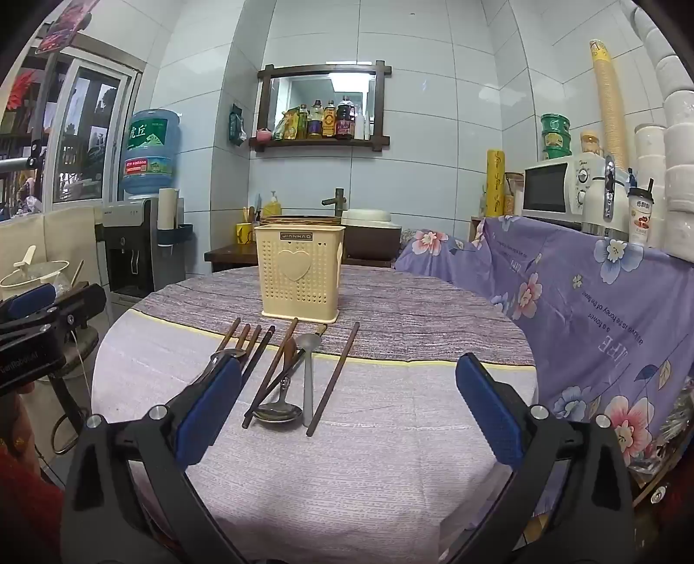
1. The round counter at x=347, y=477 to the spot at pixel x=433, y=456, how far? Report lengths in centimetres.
7.5
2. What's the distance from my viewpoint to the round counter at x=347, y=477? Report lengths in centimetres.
16.3
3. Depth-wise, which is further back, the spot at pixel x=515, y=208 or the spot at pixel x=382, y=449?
spot at pixel x=515, y=208
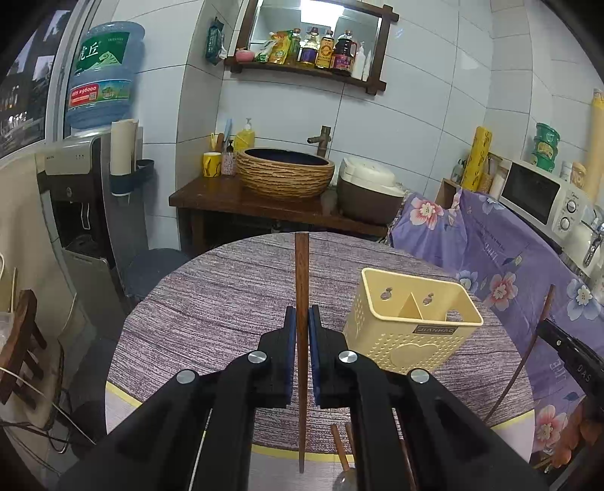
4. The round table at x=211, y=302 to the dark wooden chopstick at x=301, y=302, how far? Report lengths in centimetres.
28.7
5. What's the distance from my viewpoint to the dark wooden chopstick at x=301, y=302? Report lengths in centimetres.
11.8
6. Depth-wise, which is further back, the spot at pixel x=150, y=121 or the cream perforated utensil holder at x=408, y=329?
spot at pixel x=150, y=121
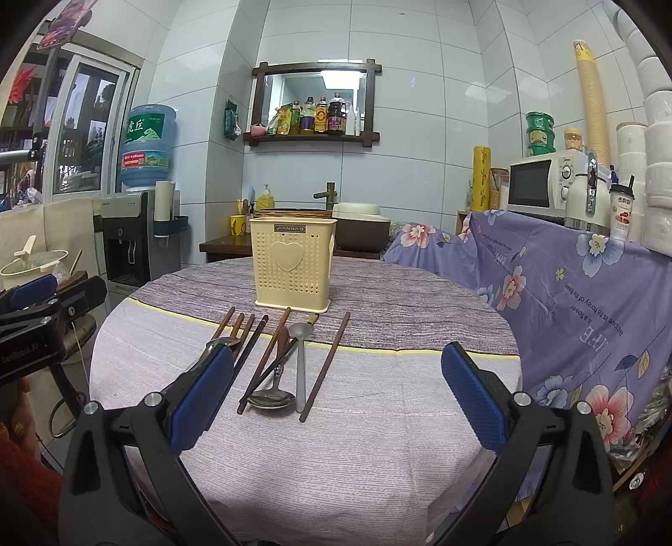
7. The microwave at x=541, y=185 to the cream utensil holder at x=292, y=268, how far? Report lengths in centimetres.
95.6
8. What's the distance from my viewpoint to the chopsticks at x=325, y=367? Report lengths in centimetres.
29.1
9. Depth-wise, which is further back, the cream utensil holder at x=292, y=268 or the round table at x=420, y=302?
round table
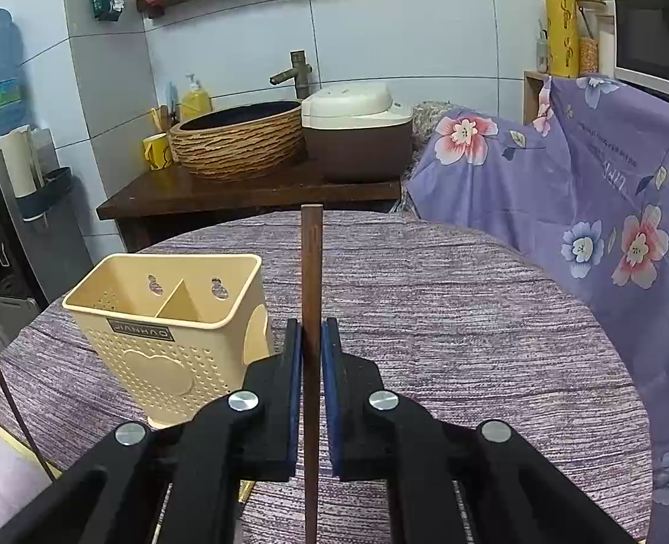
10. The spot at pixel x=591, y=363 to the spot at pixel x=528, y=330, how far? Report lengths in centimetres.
8.3
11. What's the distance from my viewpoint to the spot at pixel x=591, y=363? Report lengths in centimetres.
29.7
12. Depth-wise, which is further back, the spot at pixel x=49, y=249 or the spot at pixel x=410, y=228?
spot at pixel x=49, y=249
